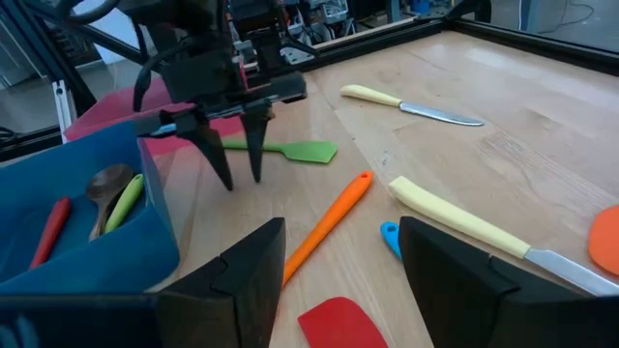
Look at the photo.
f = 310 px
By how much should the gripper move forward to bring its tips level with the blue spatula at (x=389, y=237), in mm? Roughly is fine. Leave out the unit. 106
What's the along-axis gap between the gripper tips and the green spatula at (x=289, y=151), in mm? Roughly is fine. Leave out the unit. 267
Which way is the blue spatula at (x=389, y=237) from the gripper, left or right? right
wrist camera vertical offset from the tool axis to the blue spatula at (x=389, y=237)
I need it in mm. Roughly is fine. 69 down
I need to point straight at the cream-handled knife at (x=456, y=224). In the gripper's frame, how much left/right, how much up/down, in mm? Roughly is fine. 96 right and 58 down
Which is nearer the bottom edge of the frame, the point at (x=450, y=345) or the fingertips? the point at (x=450, y=345)
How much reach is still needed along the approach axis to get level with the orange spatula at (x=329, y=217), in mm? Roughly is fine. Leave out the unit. 138
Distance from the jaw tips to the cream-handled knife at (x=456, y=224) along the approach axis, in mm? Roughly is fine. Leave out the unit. 107
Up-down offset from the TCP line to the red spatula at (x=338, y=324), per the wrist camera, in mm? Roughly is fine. 97 down
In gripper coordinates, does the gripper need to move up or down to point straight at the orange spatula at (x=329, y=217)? down
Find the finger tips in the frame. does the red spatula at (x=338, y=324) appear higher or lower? lower
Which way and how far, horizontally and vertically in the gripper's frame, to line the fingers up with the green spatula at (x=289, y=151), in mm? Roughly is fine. 37 left and 49 down
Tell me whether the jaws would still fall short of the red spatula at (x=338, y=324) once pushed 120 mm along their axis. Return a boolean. false
